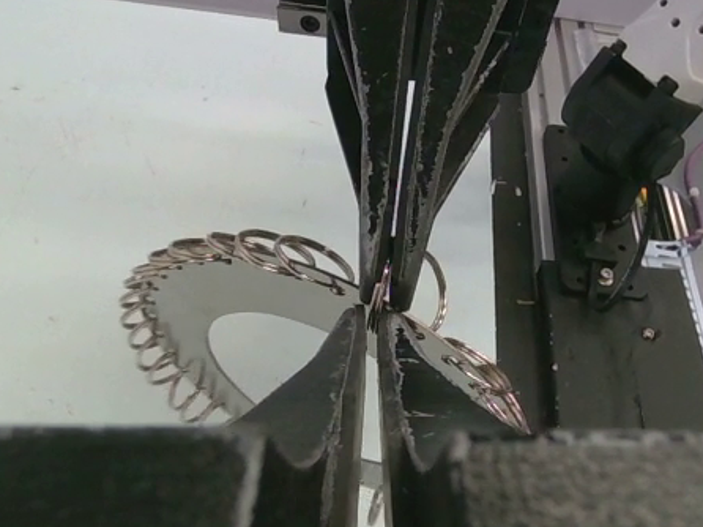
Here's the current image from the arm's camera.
1. distance from pixel (527, 411) to pixel (538, 97)?
Options: 9.0 cm | 35.9 cm | 4.5 cm | 18.0 cm
35.9 cm
2. distance from pixel (7, 93) to pixel (623, 399)?
Options: 342.8 cm | 109.0 cm | 61.5 cm | 193.3 cm
61.5 cm
3. distance from pixel (349, 33) to pixel (345, 407)?
Options: 9.5 cm | 2.3 cm | 4.7 cm
9.5 cm
4. Is it pixel (623, 399) or pixel (349, 33) that's closer to the camera?
Options: pixel (349, 33) | pixel (623, 399)
pixel (349, 33)
5. Which lies at a shorter distance from the camera: pixel (7, 93) or pixel (345, 407)?
Options: pixel (7, 93) | pixel (345, 407)
pixel (345, 407)
6. Need depth of pixel (309, 382) from the camera.
Options: 2.7 cm | 5.1 cm | 18.9 cm | 9.8 cm
9.8 cm
